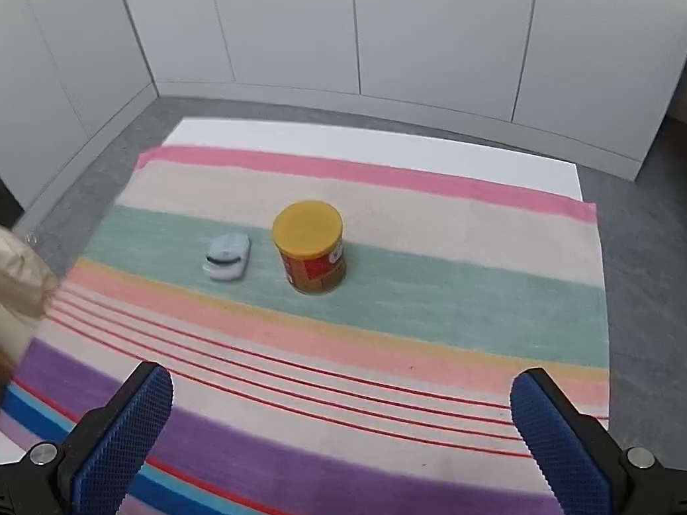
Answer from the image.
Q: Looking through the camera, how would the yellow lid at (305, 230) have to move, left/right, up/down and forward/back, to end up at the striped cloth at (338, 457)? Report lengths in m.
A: 0.026 metres right; 0.167 metres down; 0.052 metres back.
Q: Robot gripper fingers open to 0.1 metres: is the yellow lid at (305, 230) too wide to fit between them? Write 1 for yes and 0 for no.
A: 0
